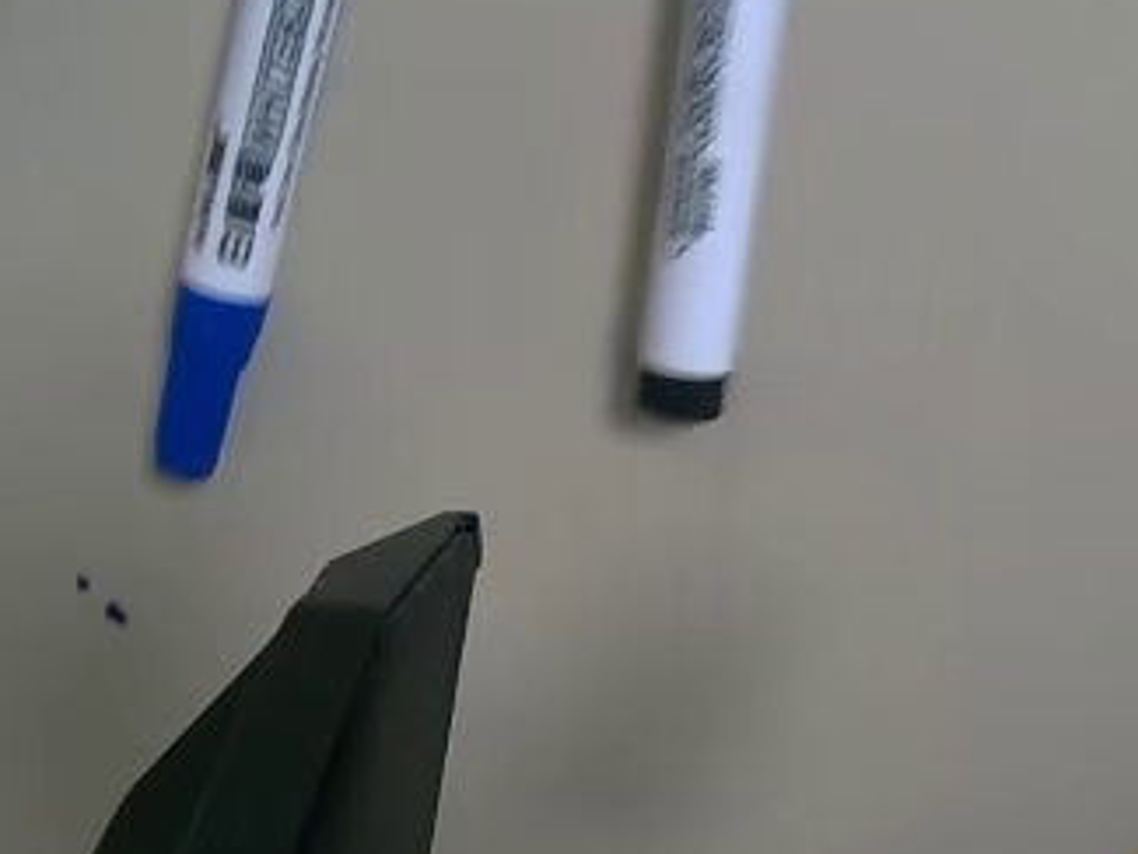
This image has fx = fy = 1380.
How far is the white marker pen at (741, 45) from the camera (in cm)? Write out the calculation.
True size ~ 1.3 cm
Edge pixels: (683, 37), (777, 50)
Size in the image = sqrt((777 - 683)**2 + (50 - 37)**2) = 95 px
Distance from the camera = focal length * true size / size in the image = 1380 * 1.3 / 95 = 18.9 cm
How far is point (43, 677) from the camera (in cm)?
24.9
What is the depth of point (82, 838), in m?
0.260
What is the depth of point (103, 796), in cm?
25.7
